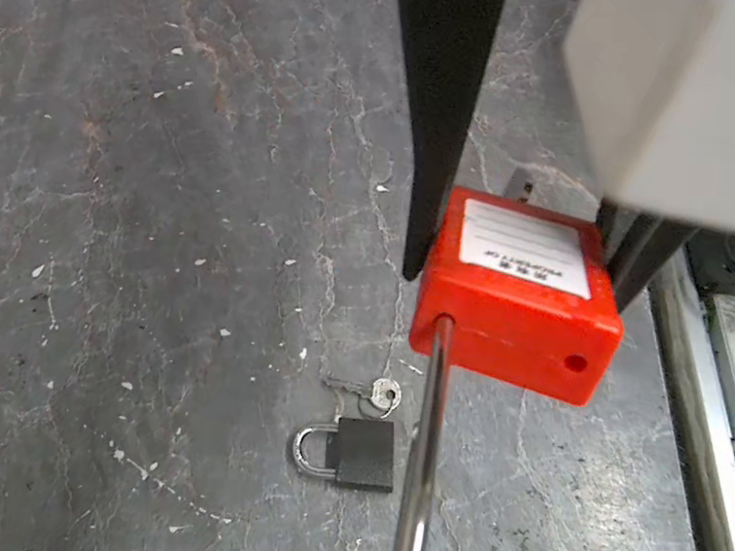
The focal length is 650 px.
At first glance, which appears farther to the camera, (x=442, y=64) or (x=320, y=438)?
(x=320, y=438)

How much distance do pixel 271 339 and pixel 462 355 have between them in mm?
238

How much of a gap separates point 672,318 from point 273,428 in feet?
0.745

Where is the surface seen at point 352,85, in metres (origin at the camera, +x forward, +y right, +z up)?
(0.486, -0.015, 0.133)

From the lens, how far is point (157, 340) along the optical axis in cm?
36.8

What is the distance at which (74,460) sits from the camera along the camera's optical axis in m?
0.329

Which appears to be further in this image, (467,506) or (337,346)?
(337,346)

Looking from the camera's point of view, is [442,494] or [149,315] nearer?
[442,494]

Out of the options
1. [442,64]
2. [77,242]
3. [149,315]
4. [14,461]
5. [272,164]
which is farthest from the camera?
[272,164]

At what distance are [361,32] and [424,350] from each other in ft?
1.368

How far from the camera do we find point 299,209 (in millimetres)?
423

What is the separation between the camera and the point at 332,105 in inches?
18.67

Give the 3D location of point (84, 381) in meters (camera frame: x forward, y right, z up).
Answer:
(0.351, -0.162, -0.056)

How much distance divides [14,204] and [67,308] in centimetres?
9.7

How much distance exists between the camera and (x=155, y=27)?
0.517 meters

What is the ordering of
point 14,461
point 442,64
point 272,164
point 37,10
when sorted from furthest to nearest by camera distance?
point 37,10
point 272,164
point 14,461
point 442,64

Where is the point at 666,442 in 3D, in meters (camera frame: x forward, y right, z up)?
(0.358, 0.142, -0.076)

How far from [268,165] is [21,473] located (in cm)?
23.6

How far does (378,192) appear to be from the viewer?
0.433 meters

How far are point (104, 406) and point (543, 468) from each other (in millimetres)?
230

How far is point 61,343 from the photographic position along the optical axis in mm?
363

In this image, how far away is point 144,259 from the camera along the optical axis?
0.396m

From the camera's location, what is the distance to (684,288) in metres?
0.402
